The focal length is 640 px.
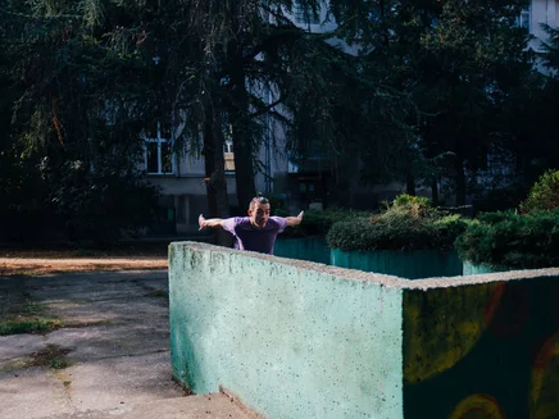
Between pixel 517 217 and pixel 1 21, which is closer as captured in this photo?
pixel 517 217

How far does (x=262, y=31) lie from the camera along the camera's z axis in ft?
51.1

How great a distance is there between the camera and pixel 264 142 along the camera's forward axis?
1616 centimetres

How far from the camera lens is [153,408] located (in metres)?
4.55

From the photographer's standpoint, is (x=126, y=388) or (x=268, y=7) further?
(x=268, y=7)

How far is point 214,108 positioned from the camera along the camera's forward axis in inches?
598

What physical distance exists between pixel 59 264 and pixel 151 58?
6.20 meters

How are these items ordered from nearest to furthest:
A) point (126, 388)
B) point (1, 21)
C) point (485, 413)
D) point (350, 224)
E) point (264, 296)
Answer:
point (485, 413)
point (264, 296)
point (126, 388)
point (350, 224)
point (1, 21)

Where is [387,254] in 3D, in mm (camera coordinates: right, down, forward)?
(1539, 638, 9173)

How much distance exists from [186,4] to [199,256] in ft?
39.4

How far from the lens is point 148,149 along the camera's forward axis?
745 inches

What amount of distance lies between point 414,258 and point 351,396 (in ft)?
20.9

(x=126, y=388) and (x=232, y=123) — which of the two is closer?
(x=126, y=388)

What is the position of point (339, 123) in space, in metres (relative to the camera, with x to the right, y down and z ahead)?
(1.49, -2.15, 16.17)

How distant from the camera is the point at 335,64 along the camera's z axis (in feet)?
52.2

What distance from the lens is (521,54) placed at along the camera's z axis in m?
28.7

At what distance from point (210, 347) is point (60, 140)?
13737 mm

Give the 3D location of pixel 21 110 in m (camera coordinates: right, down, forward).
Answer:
(-6.55, -2.50, 16.21)

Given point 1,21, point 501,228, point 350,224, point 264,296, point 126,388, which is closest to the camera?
point 264,296

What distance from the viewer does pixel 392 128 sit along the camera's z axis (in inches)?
645

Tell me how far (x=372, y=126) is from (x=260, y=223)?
33.9 ft

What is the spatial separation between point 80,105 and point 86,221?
7.04m

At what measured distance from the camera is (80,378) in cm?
577
